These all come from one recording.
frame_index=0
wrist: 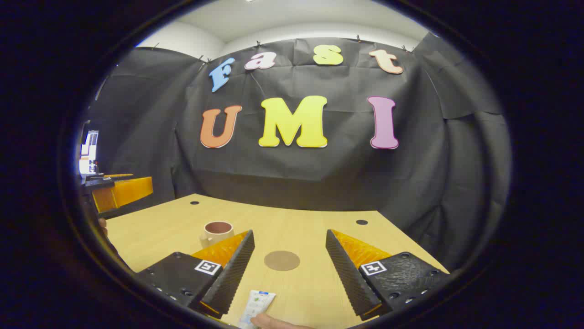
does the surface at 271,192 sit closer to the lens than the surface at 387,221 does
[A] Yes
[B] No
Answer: B
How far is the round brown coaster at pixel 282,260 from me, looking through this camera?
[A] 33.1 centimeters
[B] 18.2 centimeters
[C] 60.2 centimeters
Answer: A
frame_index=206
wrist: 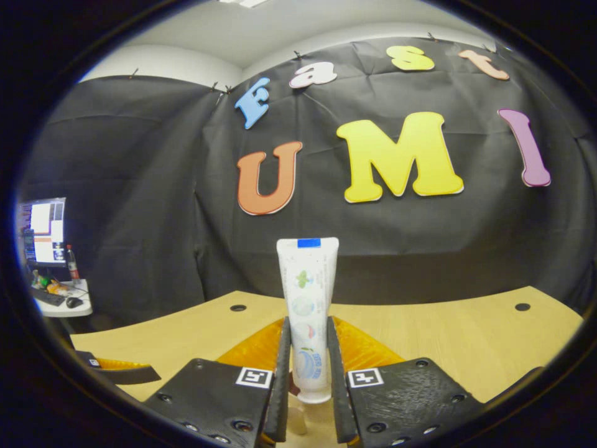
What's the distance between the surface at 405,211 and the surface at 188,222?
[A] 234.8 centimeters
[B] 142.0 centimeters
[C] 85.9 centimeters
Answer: C
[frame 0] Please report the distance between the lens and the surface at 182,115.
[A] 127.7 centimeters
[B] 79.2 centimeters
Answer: B
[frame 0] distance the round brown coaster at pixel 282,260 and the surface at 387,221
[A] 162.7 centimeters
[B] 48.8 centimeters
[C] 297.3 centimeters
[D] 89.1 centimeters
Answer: B
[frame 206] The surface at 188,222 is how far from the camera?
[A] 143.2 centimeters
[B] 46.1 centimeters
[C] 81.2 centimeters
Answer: C
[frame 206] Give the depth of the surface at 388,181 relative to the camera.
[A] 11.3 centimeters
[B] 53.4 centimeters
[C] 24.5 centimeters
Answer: B
